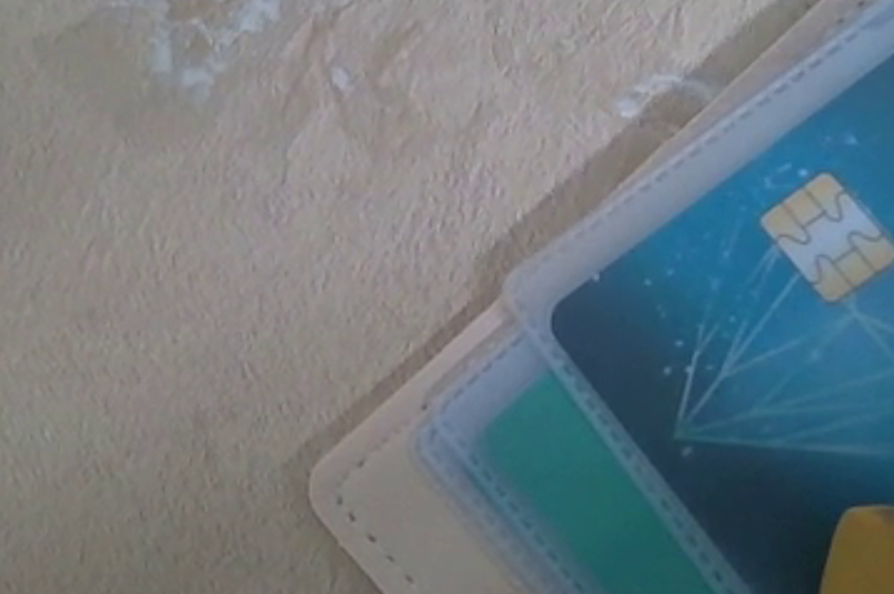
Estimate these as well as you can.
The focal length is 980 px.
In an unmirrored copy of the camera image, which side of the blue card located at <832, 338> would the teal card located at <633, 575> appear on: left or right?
left
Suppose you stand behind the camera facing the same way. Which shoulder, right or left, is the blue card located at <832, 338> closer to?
right
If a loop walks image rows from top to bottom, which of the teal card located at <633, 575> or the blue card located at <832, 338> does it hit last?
the teal card
